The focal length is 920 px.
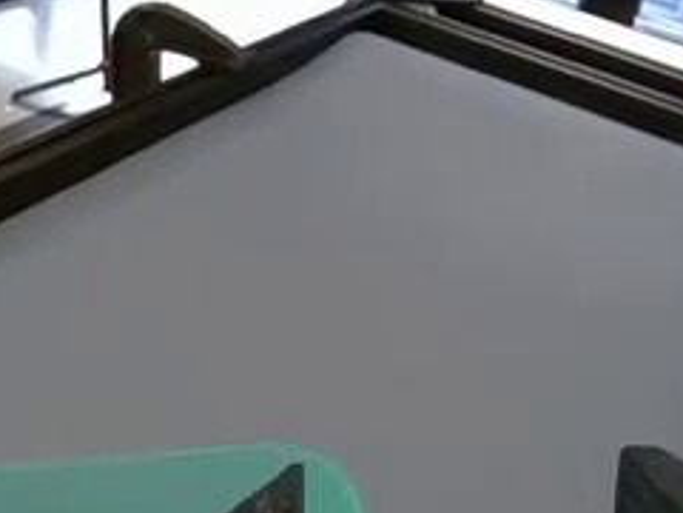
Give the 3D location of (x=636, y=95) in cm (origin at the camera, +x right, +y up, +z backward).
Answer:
(17.4, 9.4, -54.9)

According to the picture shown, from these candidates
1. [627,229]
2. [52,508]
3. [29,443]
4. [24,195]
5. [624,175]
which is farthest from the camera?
[624,175]

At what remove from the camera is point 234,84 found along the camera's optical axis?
501mm

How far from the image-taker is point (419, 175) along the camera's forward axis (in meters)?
0.466

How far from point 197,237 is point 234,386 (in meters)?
0.094

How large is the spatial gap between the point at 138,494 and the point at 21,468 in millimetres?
27

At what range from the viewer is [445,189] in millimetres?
456

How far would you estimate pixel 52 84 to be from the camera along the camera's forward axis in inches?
91.52

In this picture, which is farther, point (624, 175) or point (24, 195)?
point (624, 175)

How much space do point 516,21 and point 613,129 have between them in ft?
0.406

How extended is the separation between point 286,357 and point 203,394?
37mm

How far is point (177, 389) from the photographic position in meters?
0.320

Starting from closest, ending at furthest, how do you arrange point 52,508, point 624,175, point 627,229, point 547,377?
point 52,508 < point 547,377 < point 627,229 < point 624,175

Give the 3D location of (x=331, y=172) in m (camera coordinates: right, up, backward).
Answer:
(-0.005, 0.040, -0.455)

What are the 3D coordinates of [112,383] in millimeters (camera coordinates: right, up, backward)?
(-79, -44, -319)

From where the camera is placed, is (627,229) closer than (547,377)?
No

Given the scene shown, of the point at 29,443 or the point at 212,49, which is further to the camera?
the point at 212,49

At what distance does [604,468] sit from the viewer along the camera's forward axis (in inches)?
12.31

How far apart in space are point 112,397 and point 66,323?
44 mm

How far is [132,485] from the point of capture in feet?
0.686

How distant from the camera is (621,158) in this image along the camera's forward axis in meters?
0.508

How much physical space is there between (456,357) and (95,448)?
0.139 m

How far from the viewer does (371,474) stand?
29.7 cm
